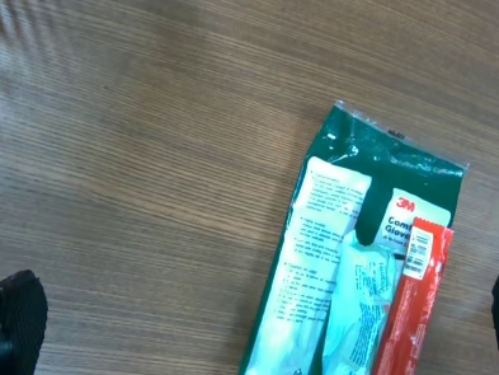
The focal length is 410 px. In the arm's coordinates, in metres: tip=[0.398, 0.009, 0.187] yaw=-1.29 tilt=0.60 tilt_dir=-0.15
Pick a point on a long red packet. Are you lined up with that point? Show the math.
Long red packet: at (432, 235)
Where the gripper would land, going straight down: (199, 217)
Gap right in the image: about 0.179 m
Gap up in the image: about -0.016 m
Image right, in the arm's axes = (cos(yaw), sin(yaw)) = (cos(-1.29), sin(-1.29)) = (0.277, -0.961)
Image up, in the arm's axes = (-sin(yaw), cos(yaw)) = (0.961, 0.277)
Move = gap right * image right + gap up * image up = 0.179 * (0.277, -0.961) + (-0.016) * (0.961, 0.277) = (0.034, -0.176) m
Target = tip + move = (0.398, 0.009) + (0.034, -0.176) = (0.432, -0.167) m
Length of the move = sqrt(0.034^2 + (-0.176)^2) = 0.179 m
Lined up (within 0.02 m)? 0.179 >= 0.02, so no
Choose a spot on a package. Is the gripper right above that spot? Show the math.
Package: at (367, 268)
Where the gripper would land, going straight down: (199, 217)
Gap right in the image: about 0.117 m
Gap up in the image: about -0.036 m
Image right, in the arm's axes = (cos(yaw), sin(yaw)) = (cos(-1.29), sin(-1.29)) = (0.277, -0.961)
Image up, in the arm's axes = (-sin(yaw), cos(yaw)) = (0.961, 0.277)
Move = gap right * image right + gap up * image up = 0.117 * (0.277, -0.961) + (-0.036) * (0.961, 0.277) = (-0.002, -0.122) m
Target = tip + move = (0.398, 0.009) + (-0.002, -0.122) = (0.396, -0.113) m
Length of the move = sqrt((-0.002)^2 + (-0.122)^2) = 0.122 m
Lined up (within 0.02 m)? 0.122 >= 0.02, so no
